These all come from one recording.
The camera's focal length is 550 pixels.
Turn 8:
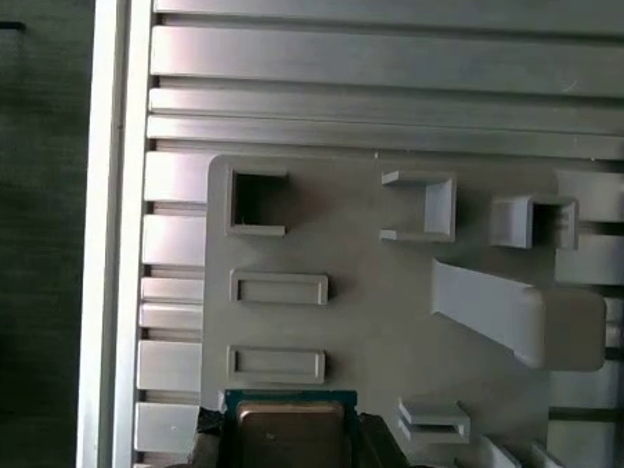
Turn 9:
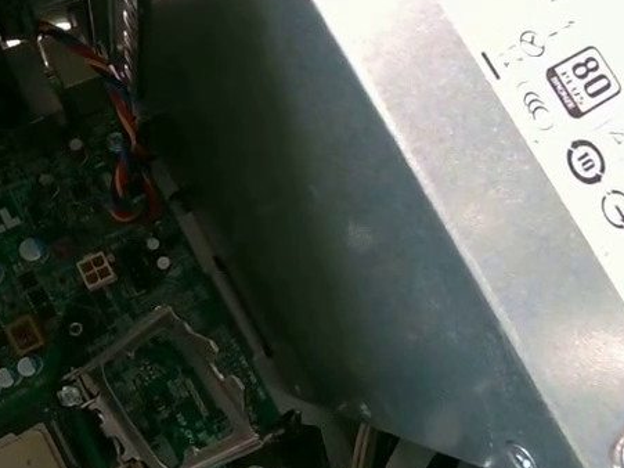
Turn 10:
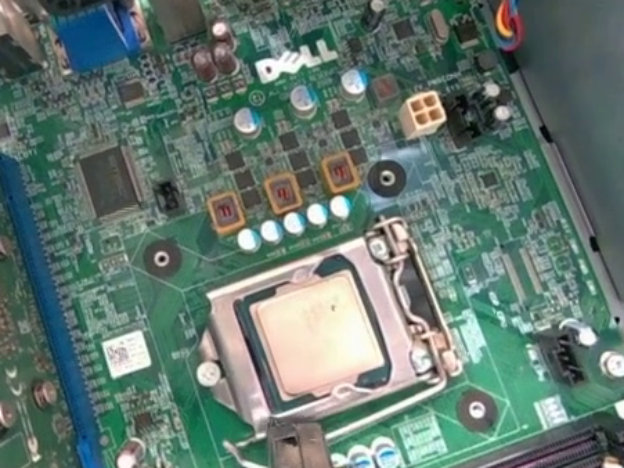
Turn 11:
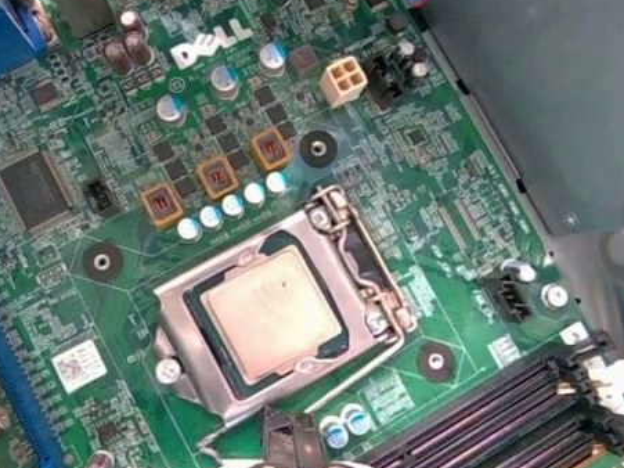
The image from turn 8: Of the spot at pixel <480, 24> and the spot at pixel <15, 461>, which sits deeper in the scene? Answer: spot at pixel <15, 461>
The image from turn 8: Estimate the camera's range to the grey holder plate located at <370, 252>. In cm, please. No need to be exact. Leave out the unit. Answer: 34
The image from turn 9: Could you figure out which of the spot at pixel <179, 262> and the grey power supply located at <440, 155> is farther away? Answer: spot at pixel <179, 262>
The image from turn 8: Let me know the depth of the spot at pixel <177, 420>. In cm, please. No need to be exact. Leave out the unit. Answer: 34
